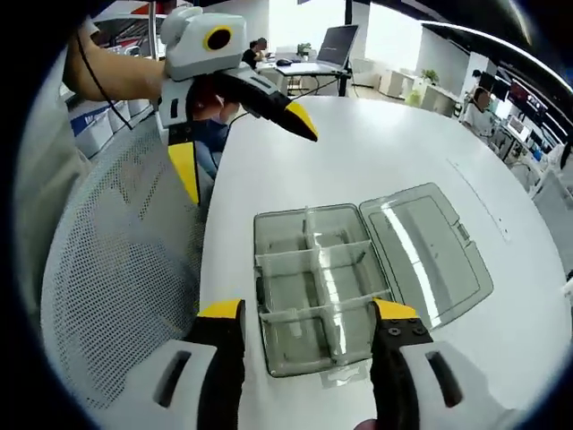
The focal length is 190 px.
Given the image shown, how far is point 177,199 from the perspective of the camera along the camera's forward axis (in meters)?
0.236

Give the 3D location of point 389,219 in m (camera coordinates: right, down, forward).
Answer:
(0.103, 0.000, 0.207)

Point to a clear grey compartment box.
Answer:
[291,336]

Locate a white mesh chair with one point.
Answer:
(116, 296)

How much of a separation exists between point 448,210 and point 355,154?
23.3cm

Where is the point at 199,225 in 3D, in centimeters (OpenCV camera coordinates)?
(-16.1, 1.0, 26.6)

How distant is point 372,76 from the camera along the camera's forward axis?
10.388 ft

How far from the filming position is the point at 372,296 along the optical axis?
0.144 metres

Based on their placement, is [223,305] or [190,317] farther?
[190,317]

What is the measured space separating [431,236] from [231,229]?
253 millimetres

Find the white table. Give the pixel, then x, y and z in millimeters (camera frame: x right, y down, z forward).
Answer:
(375,152), at (163, -145, 375)

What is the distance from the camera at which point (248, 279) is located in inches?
8.00

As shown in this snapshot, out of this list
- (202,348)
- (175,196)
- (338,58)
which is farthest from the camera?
(338,58)

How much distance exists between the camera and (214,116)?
18.4 centimetres

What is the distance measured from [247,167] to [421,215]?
0.293m

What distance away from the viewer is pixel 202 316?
3.08 inches

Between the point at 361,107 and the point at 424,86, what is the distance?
323.0 centimetres

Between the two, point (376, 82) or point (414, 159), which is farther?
point (376, 82)

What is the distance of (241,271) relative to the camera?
0.686 ft

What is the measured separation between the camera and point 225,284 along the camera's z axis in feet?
0.650
